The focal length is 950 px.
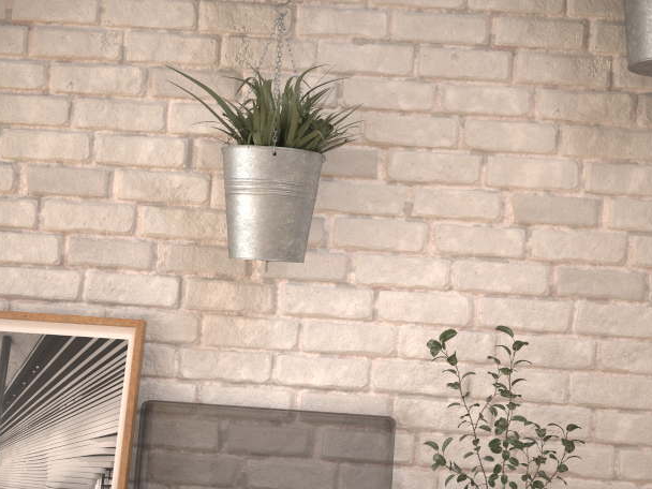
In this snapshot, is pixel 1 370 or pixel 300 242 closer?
pixel 300 242

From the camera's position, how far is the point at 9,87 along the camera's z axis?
2000 mm

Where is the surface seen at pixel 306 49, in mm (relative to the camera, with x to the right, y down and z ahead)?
(-40, -398, 1946)

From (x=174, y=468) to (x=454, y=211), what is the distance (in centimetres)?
77

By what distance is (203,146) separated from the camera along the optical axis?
196cm

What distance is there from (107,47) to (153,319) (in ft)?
1.86

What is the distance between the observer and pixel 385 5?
6.35ft

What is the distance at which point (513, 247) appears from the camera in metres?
1.90

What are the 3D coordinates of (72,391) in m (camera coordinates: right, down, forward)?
(-0.50, 0.29, 1.91)

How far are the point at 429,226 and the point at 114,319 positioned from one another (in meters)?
0.66

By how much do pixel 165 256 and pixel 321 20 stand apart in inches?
22.8

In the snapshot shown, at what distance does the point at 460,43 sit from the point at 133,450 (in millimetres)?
1064

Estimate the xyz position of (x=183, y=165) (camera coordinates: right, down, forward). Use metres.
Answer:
(-0.29, -0.16, 1.96)

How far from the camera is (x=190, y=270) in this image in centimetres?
196

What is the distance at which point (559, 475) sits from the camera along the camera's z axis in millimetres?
1883

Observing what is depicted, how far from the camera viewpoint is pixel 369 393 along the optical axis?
6.31 feet

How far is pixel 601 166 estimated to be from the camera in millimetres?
1889

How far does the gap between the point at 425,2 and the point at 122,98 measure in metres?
0.65

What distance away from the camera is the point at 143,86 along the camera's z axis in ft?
6.48
